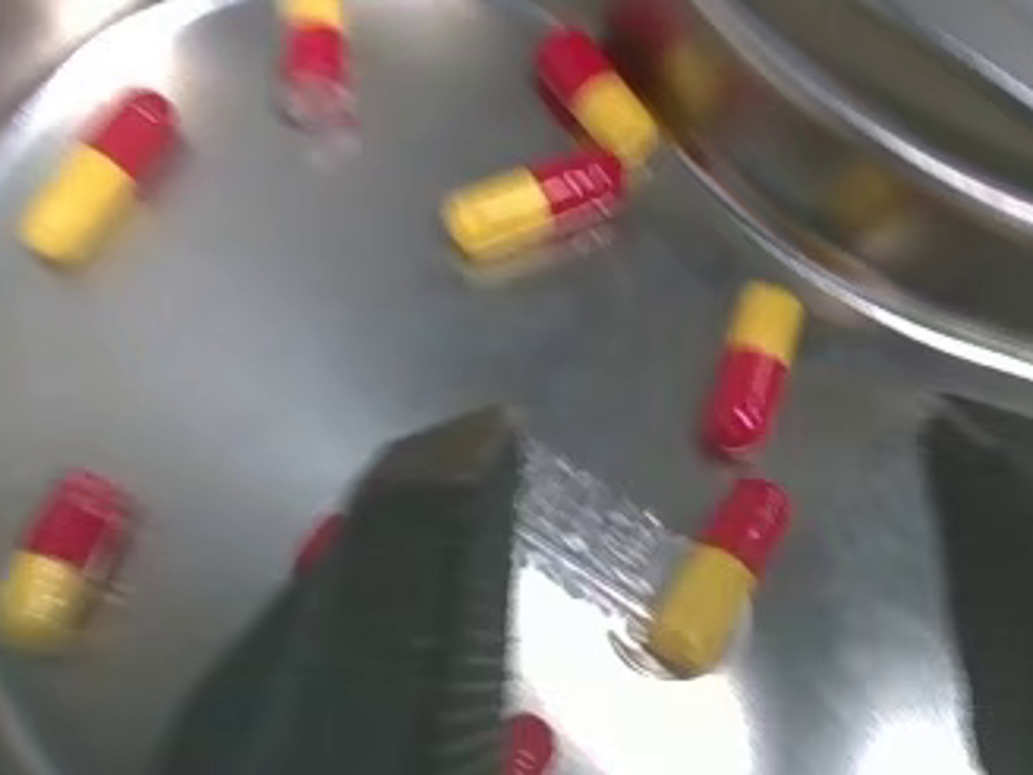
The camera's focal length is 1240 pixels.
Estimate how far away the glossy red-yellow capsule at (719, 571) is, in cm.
13.1
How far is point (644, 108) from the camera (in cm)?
14.6
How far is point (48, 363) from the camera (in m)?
0.134
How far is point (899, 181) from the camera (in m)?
0.131
